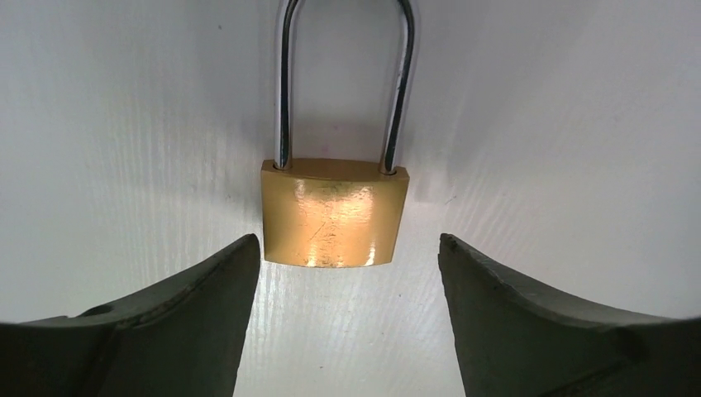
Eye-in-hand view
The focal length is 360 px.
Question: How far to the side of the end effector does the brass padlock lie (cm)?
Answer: Left by 0.6 cm.

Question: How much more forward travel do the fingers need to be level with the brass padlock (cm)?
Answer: 0.7 cm.

